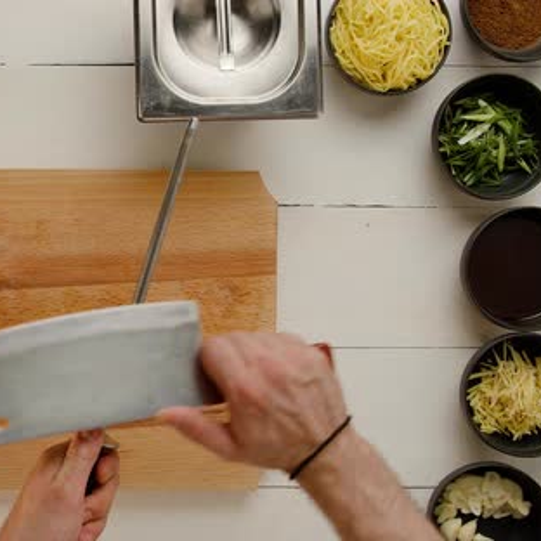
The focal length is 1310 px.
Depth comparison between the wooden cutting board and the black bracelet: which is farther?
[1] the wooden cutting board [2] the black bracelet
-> 1
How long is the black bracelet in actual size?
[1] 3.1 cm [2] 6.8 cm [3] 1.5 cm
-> 2
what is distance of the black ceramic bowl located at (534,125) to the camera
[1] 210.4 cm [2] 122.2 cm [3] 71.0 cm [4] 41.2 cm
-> 2
